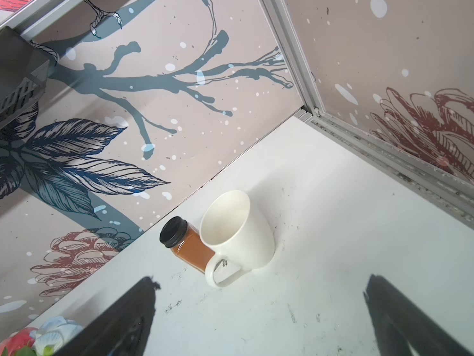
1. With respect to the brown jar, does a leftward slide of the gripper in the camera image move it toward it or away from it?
toward it
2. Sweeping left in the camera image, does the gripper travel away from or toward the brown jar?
toward
